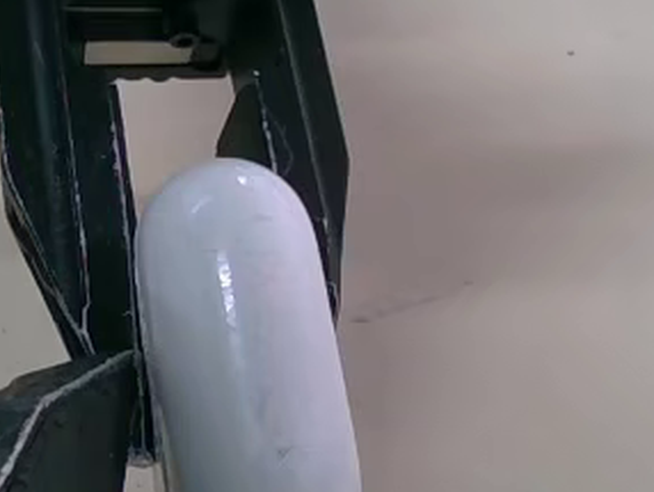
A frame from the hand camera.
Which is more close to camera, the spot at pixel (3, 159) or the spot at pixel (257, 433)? spot at pixel (257, 433)
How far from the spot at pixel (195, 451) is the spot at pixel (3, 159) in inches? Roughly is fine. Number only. 2
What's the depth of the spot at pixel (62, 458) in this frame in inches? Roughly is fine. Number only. 3
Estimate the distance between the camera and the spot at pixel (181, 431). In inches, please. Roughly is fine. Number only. 4
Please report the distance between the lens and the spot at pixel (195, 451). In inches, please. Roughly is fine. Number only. 4
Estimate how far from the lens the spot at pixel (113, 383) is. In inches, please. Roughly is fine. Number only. 4
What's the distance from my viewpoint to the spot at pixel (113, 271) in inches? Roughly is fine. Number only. 5
